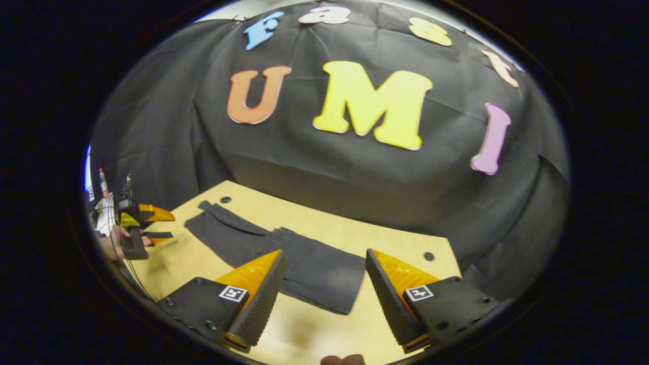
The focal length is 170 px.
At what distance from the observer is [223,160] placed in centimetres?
62.8

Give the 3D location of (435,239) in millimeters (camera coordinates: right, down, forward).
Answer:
(470, 253, 546)

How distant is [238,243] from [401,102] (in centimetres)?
68.1

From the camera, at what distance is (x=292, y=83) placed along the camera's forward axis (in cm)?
44.7

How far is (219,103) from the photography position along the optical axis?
0.50 m

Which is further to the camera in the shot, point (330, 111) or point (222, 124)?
point (222, 124)

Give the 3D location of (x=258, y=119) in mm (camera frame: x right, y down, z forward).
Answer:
(-259, -296, 538)

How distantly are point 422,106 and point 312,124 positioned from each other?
36.7cm

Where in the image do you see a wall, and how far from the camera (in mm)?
(324, 167), 551 mm

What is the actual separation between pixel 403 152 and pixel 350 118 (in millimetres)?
204

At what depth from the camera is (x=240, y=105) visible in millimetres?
520

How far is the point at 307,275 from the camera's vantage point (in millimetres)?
340

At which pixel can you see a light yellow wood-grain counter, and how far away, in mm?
(324, 228), 559 mm

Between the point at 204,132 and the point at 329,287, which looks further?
the point at 204,132

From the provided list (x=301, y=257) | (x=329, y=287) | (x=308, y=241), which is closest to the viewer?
(x=329, y=287)

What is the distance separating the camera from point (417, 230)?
1.918ft

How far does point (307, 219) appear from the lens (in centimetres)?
58.8

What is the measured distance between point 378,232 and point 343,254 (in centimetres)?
20.4

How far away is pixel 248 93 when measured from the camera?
492 mm
